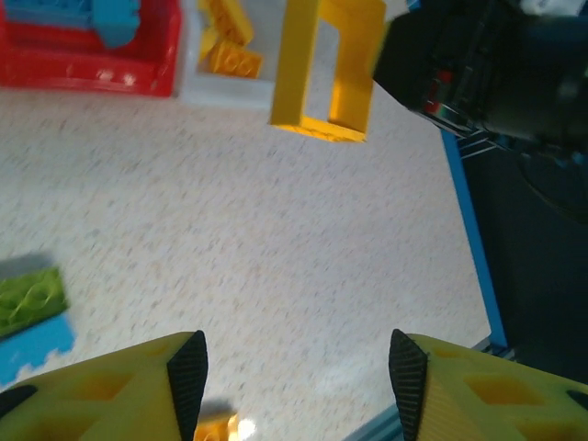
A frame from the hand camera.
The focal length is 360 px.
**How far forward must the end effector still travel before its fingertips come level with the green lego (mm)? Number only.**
113

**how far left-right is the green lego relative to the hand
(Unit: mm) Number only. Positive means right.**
-176

